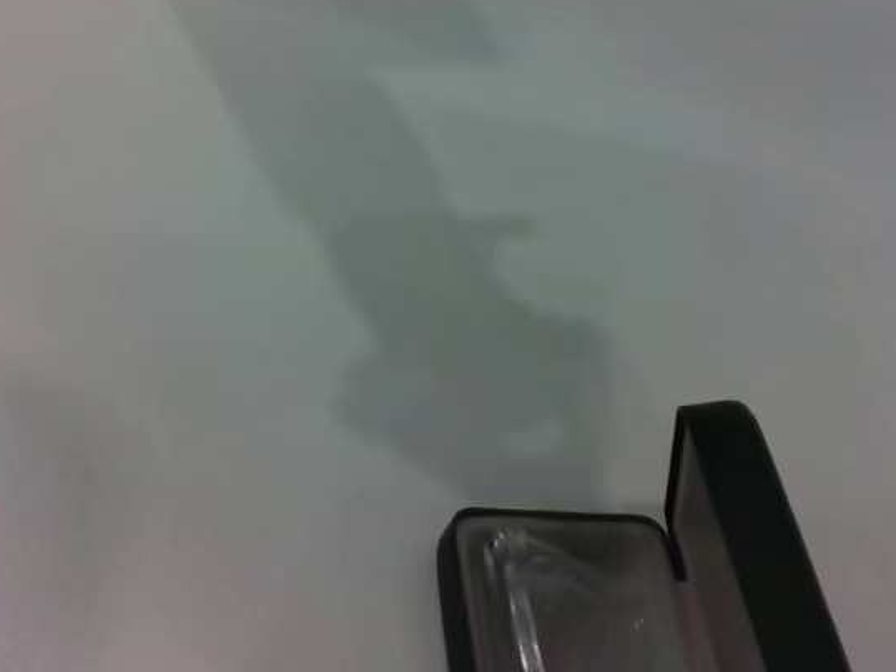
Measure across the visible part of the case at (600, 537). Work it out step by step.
Physical size: about 9.1 cm
Opposite edges: (443, 537), (800, 537)
Apparent size = 800 - 443 = 357 px
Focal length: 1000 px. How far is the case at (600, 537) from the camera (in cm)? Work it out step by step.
Distance = focal length * physical size / apparent size = 1000 * 9.1 / 357 = 25.5 cm
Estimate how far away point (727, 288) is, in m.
0.385
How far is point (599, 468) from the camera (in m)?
0.312
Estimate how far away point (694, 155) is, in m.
0.435
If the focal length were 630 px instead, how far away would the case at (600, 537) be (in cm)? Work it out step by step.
Distance = focal length * physical size / apparent size = 630 * 9.1 / 357 = 16.1 cm
